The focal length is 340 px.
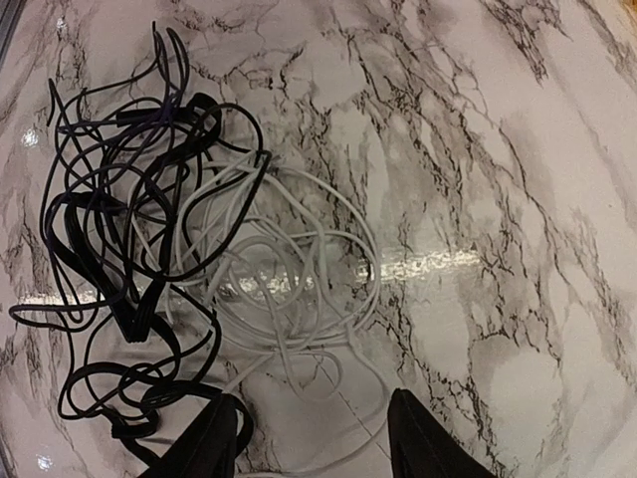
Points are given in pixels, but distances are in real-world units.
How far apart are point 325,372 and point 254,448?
2.05 inches

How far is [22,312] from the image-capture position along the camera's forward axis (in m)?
0.16

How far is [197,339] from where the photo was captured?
14.7cm

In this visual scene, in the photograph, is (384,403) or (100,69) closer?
(384,403)

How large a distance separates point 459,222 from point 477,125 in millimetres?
50

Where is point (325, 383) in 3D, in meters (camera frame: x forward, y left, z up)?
(0.141, -0.007, -0.064)

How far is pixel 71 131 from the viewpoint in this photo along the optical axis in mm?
166

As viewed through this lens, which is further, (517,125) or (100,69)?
(100,69)

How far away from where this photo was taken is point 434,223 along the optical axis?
0.15 meters

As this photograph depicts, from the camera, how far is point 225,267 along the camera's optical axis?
5.89 inches

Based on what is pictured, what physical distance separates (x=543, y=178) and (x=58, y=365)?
0.28m

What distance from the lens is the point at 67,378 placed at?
0.15 meters

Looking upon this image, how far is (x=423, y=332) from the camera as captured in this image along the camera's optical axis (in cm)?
14.0

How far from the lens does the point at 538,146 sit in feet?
0.48

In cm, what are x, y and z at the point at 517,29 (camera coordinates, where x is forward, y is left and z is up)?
(15.4, -12.4, 12.4)

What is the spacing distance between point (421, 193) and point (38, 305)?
218 millimetres
